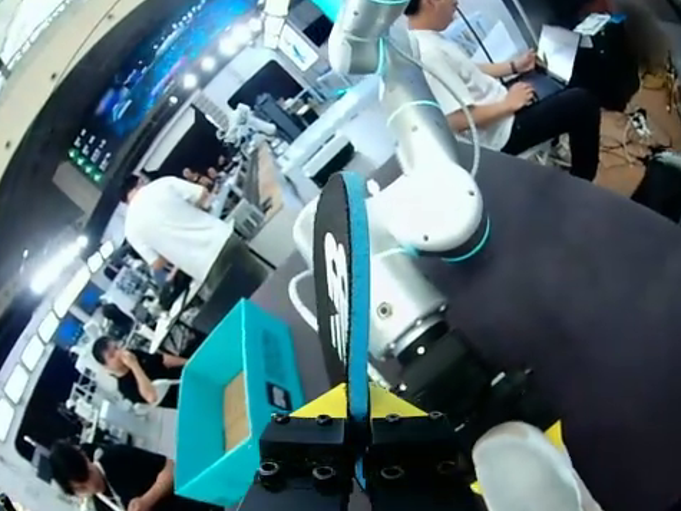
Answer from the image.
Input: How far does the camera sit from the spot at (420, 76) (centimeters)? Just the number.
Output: 44.3
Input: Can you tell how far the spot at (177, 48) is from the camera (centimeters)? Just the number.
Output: 449.4
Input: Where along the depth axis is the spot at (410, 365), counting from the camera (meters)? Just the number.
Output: 0.267
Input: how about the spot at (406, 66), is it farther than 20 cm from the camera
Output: yes
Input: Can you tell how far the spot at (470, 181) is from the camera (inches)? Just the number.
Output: 11.3
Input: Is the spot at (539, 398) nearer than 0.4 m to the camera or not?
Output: yes
